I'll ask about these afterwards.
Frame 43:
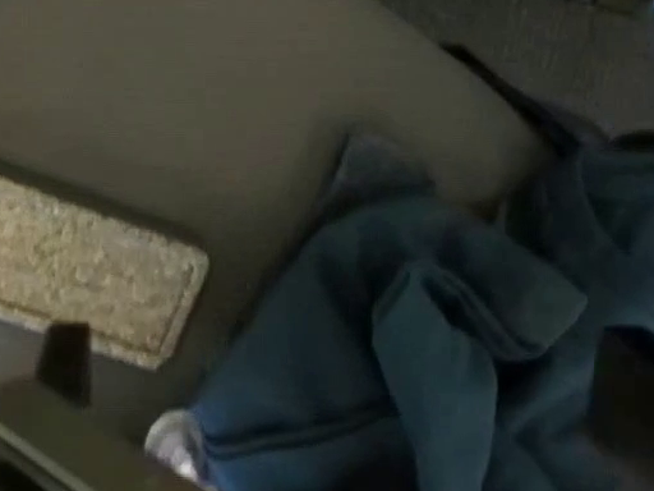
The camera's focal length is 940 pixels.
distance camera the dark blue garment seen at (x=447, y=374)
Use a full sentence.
The distance between the lens and the dark blue garment seen at (x=447, y=374) is 12.4 inches.

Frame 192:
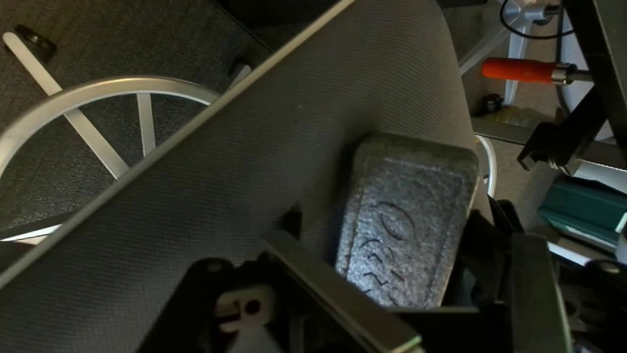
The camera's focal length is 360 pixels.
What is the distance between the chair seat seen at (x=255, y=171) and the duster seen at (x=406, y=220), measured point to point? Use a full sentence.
The estimated distance from the duster seen at (x=406, y=220) to the chair seat seen at (x=255, y=171) is 2.6 inches.

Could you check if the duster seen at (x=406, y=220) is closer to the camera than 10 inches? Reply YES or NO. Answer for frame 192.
YES

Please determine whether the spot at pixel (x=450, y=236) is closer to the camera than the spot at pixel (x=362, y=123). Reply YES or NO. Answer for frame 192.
YES

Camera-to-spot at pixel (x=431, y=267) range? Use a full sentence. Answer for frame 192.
Relative to the camera, the spot at pixel (x=431, y=267) sits at a depth of 6.0 inches.

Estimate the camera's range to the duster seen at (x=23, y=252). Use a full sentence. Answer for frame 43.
The camera depth at the duster seen at (x=23, y=252) is 12.7 inches.

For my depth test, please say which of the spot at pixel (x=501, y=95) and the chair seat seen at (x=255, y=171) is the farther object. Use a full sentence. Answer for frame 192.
Depth comparison of the spot at pixel (x=501, y=95) and the chair seat seen at (x=255, y=171): the farther is the spot at pixel (x=501, y=95).

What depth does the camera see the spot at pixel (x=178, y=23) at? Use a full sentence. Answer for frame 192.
The camera sees the spot at pixel (x=178, y=23) at a depth of 30.7 inches.

